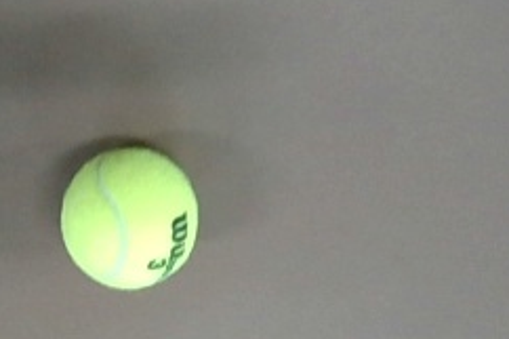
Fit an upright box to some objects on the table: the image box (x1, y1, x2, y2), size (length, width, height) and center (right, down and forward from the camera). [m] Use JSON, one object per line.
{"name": "yellow tennis ball", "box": [61, 147, 198, 291], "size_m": [0.059, 0.053, 0.064], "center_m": [-0.058, 0.013, 0.378]}

